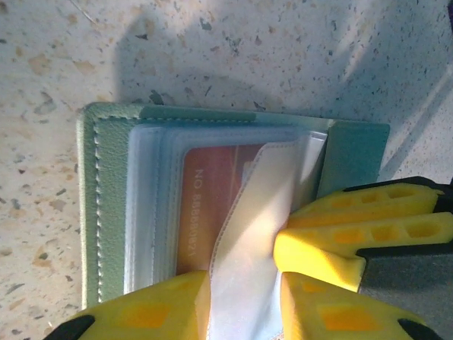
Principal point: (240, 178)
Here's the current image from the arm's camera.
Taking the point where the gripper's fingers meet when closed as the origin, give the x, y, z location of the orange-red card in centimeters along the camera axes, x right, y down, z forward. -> (-1.0, -2.9, -0.3)
